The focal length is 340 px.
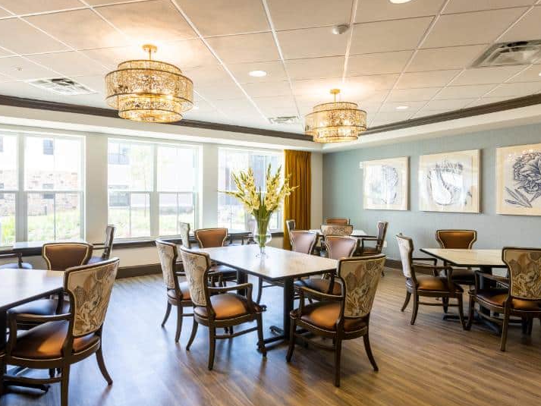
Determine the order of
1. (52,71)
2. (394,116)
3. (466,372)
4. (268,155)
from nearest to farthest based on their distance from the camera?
(466,372), (52,71), (394,116), (268,155)

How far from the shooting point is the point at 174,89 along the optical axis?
284 centimetres

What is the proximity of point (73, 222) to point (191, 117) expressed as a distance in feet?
9.00

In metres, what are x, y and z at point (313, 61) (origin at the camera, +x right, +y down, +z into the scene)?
(0.41, -1.39, 3.41)

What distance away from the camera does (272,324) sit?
384 centimetres

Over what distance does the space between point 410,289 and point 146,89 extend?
3.61m

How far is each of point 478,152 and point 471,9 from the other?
13.1 feet

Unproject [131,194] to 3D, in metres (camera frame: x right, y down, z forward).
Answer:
(-2.64, -0.16, 6.27)

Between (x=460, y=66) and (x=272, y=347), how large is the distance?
11.2 ft

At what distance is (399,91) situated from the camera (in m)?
4.46

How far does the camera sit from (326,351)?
321 centimetres

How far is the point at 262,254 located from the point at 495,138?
14.5ft

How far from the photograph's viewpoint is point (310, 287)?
3644 millimetres

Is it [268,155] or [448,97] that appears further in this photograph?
[268,155]

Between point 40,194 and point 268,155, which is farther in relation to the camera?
point 268,155

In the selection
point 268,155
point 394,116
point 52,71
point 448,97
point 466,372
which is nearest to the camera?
point 466,372

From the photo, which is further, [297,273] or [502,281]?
[502,281]

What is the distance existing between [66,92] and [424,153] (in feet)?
19.9

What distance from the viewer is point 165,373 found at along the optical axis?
270cm

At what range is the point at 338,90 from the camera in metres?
4.36

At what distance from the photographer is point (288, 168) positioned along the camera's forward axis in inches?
317

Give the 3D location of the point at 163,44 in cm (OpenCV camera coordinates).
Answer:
(-94, -137, 292)

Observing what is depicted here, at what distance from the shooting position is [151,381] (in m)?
2.58
